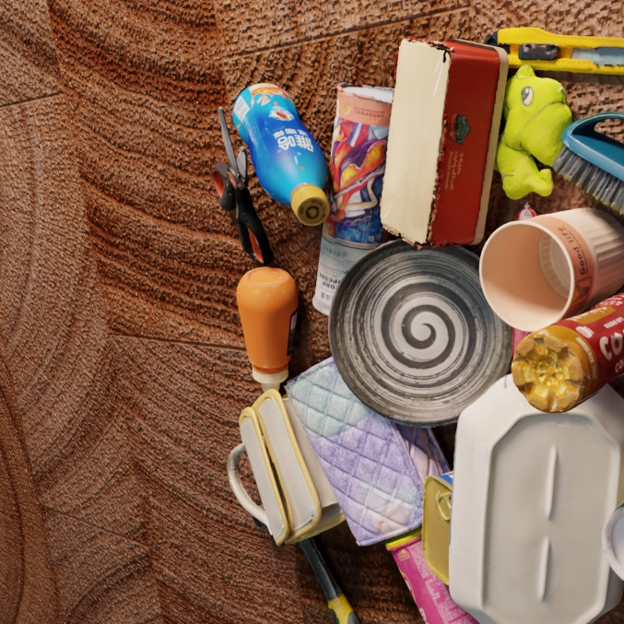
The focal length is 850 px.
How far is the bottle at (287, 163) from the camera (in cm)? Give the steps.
Edge pixels: (253, 84), (316, 226)
Actual size: about 14.5 cm
Size in pixels = sqrt((316 - 253)^2 + (226 - 84)^2) = 155 px
Depth = focal length * actual size / size in pixels = 850 * 14.5 / 155 = 79.5 cm
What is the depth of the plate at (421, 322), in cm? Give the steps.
Edge pixels: (412, 244), (413, 426)
Actual size: about 17.0 cm
Size in pixels = sqrt((413 - 412)^2 + (426 - 244)^2) = 182 px
Depth = focal length * actual size / size in pixels = 850 * 17.0 / 182 = 79.4 cm
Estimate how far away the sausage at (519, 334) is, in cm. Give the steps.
Edge pixels: (525, 201), (516, 347)
Actual size: about 12.8 cm
Size in pixels = sqrt((525 - 516)^2 + (347 - 201)^2) = 146 px
Depth = focal length * actual size / size in pixels = 850 * 12.8 / 146 = 74.5 cm
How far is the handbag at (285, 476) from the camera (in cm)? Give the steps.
Edge pixels: (244, 408), (307, 539)
Actual size: about 16.6 cm
Size in pixels = sqrt((307 - 244)^2 + (539 - 408)^2) = 145 px
Depth = focal length * actual size / size in pixels = 850 * 16.6 / 145 = 97.3 cm
